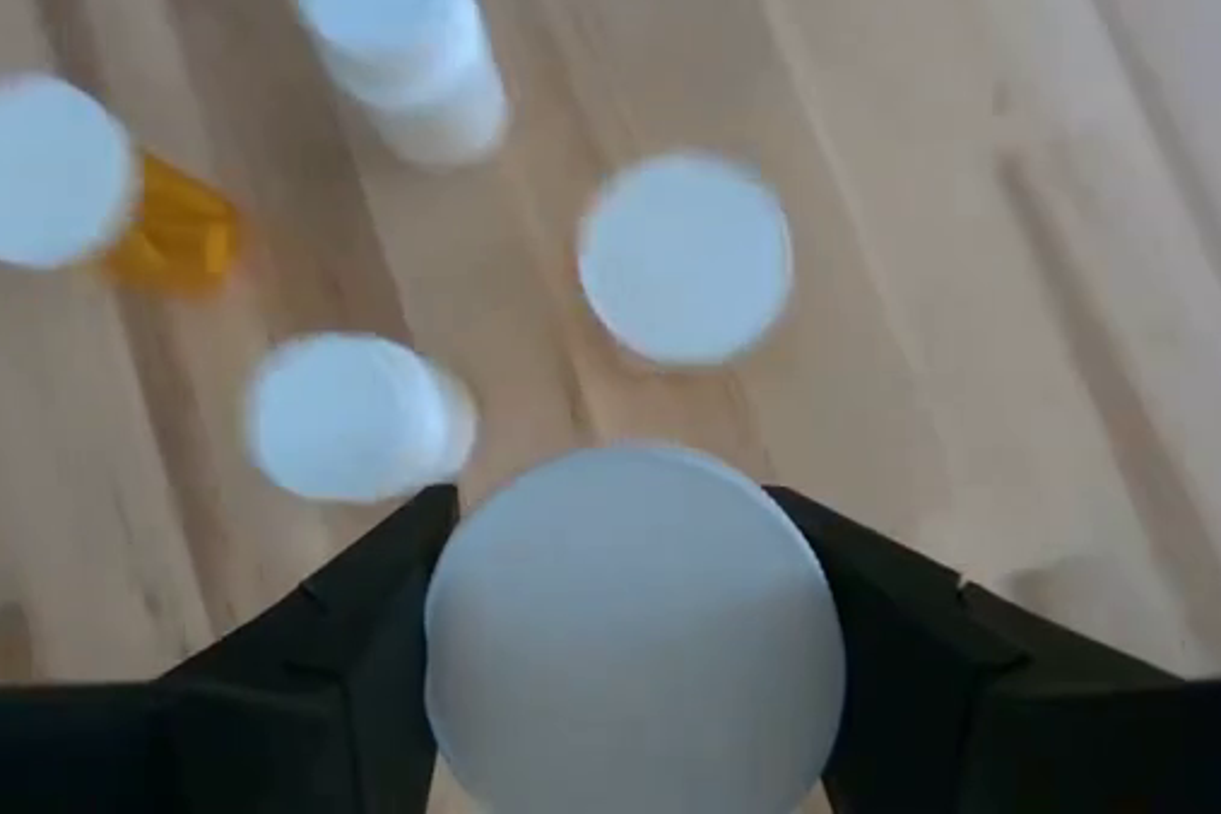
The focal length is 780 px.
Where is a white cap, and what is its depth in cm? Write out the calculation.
Location: (34, 172)
Edges: (0, 259), (70, 85)
Apparent span = √((70 - 0)² + (259 - 85)²) = 188 px
Actual span ≈ 4.4 cm
Distance = focal length × actual span / apparent span = 780 × 4.4 / 188 = 18.3 cm
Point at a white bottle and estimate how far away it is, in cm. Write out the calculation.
Location: (388, 3)
Edges: (336, 81), (480, 14)
Apparent span = √((480 - 336)² + (81 - 14)²) = 159 px
Actual span ≈ 3.8 cm
Distance = focal length × actual span / apparent span = 780 × 3.8 / 159 = 18.6 cm
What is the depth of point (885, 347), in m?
0.222
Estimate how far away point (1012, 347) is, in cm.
21.8
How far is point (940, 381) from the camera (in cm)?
22.0
